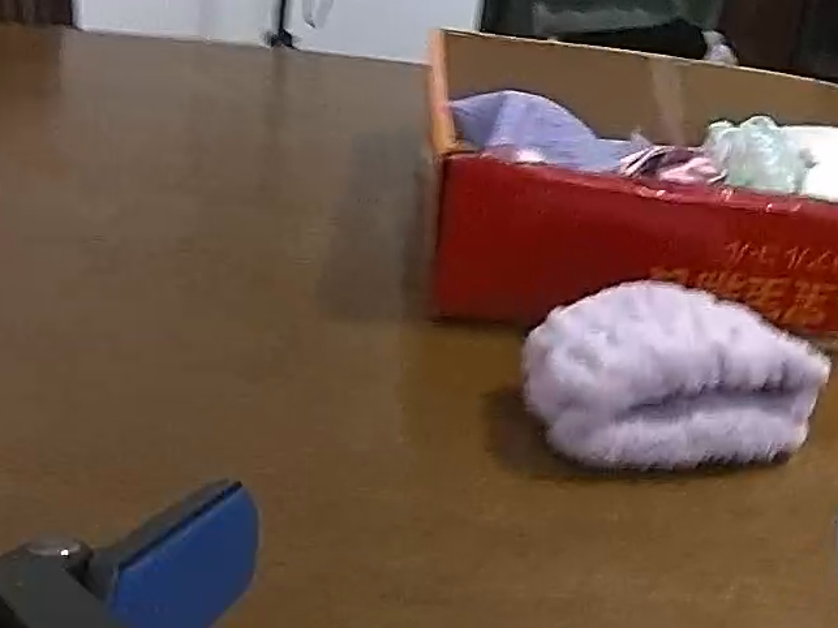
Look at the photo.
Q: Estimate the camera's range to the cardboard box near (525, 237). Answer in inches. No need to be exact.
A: 15 inches
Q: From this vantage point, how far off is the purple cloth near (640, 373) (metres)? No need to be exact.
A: 0.31 metres
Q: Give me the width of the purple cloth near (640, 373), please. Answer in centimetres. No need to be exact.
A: 6 centimetres
